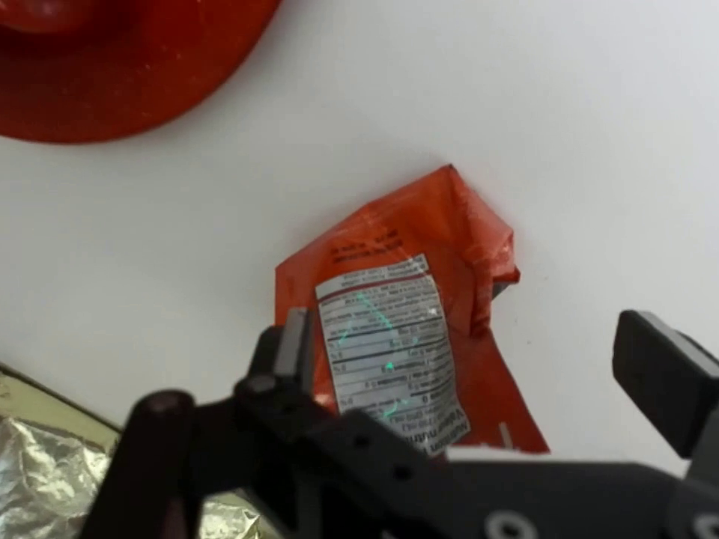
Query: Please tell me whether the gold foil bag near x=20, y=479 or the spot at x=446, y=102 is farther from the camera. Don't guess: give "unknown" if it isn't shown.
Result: the gold foil bag near x=20, y=479
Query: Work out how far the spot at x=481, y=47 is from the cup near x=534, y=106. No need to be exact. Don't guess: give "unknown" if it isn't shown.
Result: unknown
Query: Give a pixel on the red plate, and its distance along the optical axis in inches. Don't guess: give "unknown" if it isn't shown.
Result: x=73, y=113, 9 inches
